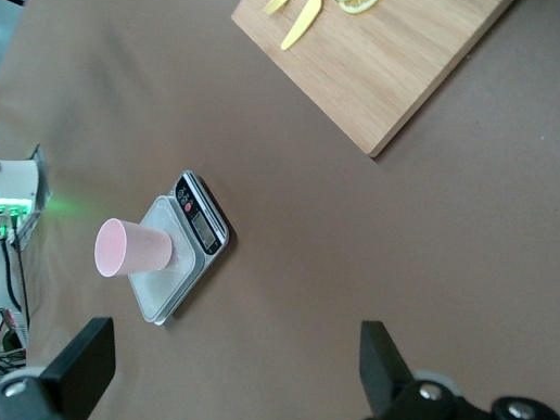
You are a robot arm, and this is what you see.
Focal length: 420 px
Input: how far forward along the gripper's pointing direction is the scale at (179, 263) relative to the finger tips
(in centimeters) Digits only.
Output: 41.2
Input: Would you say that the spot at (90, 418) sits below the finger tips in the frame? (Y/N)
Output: Y
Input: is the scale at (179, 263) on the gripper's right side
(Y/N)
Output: N
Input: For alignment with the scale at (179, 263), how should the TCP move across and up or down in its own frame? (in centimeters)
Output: 10.9 to the left, 10.9 down
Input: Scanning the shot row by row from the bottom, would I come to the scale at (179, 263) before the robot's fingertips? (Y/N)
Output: N
